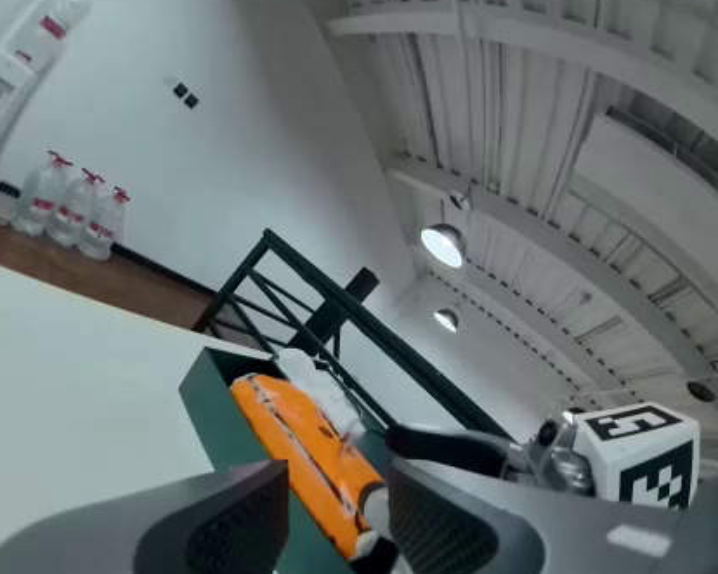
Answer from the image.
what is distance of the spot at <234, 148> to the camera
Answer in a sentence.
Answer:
Seen from the camera, the spot at <234, 148> lies at a depth of 82.1 in.
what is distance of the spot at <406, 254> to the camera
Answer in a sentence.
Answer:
Seen from the camera, the spot at <406, 254> lies at a depth of 202.0 in.
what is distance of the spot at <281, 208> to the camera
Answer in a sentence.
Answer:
Seen from the camera, the spot at <281, 208> lies at a depth of 108.7 in.
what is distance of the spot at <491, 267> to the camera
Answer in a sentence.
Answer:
Seen from the camera, the spot at <491, 267> lies at a depth of 160.4 in.
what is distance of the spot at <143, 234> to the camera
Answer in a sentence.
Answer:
Seen from the camera, the spot at <143, 234> lies at a depth of 72.7 in.
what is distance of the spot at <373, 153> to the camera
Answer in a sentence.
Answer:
Seen from the camera, the spot at <373, 153> lies at a depth of 124.3 in.
